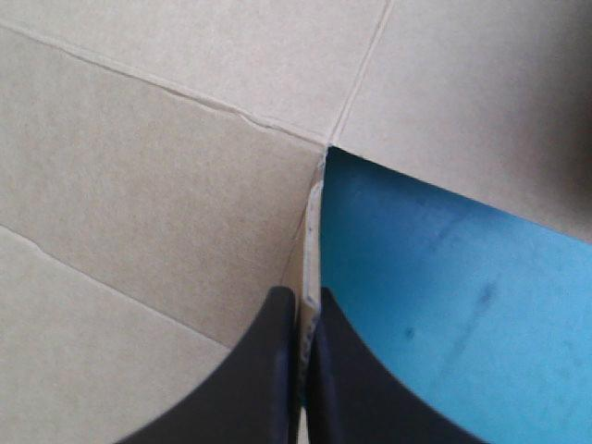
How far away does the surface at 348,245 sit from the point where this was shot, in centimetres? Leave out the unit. 21.7
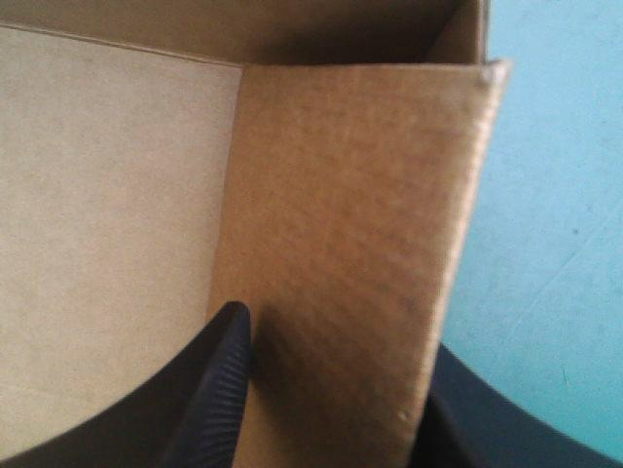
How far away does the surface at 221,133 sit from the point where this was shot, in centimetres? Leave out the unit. 17.7
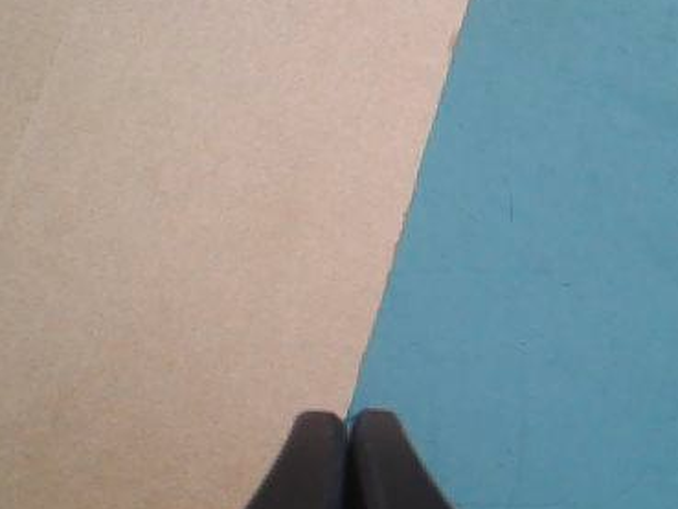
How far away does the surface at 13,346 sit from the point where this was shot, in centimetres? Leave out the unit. 22.2
